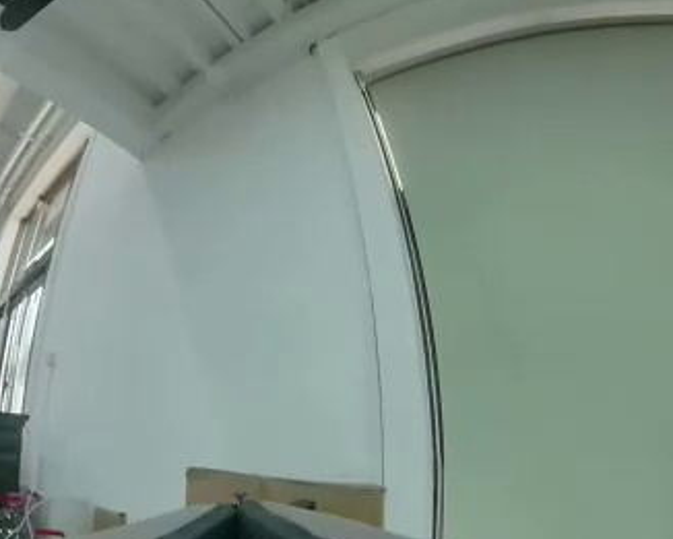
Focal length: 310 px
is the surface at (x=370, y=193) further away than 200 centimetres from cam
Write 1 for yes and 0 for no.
0
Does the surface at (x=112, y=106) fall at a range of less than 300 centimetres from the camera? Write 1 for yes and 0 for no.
1
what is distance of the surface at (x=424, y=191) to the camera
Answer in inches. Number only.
45.2
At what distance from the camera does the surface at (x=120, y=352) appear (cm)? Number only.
112.7
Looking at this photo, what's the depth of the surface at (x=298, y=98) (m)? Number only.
1.329
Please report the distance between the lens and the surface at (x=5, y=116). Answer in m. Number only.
2.850
